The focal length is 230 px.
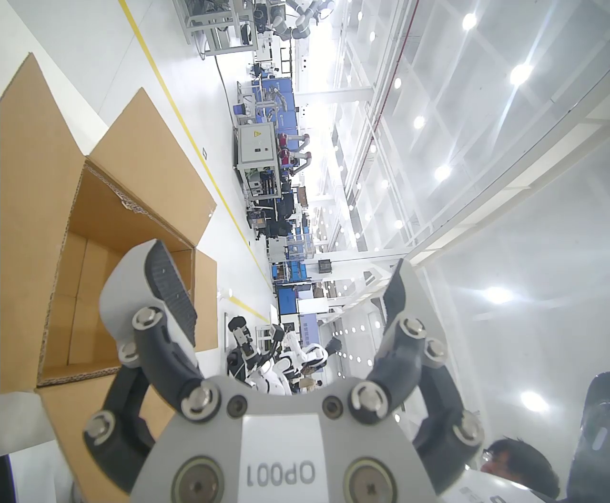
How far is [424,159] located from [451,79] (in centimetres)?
152.6

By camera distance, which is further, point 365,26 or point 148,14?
point 365,26

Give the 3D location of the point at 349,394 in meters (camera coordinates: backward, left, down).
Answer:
(-0.067, -0.018, 0.043)

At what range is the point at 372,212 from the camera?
6.814m

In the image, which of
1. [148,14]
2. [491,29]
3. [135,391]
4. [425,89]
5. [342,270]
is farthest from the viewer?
[342,270]

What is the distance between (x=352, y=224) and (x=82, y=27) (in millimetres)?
7171

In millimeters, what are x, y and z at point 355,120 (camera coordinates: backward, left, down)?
(-6718, -1937, -3897)

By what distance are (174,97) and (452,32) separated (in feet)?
16.040

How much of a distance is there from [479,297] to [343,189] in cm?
485.1

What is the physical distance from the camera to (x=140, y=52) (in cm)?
156.5

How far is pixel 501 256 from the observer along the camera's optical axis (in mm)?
3320

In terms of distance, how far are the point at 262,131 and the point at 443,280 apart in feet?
16.073

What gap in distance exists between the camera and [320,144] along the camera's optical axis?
713.8cm

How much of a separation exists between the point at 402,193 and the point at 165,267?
636.9 cm

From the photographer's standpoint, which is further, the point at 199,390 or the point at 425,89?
the point at 425,89

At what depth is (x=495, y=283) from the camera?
3416mm

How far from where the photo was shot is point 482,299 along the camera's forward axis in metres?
3.678

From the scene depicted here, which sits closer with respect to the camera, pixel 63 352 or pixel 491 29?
pixel 63 352

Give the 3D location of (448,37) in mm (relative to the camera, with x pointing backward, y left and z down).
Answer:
(-3747, -2871, -3864)

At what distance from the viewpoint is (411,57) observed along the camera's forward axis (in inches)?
191.77

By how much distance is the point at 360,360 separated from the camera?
7.161m

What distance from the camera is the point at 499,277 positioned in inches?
132.15

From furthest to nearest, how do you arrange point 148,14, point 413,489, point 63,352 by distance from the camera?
point 148,14 → point 63,352 → point 413,489
